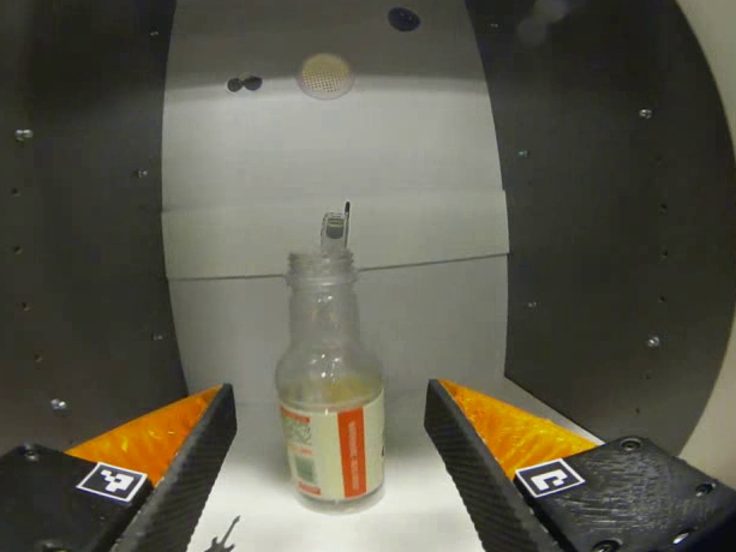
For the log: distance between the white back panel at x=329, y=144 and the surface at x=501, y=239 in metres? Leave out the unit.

0.214

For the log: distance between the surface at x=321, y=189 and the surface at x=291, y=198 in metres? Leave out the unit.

0.031

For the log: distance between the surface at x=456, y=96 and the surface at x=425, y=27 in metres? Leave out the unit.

0.112

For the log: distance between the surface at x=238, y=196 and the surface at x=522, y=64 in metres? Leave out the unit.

0.317

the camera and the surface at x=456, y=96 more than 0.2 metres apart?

yes

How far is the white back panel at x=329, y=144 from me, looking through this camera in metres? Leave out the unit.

0.355

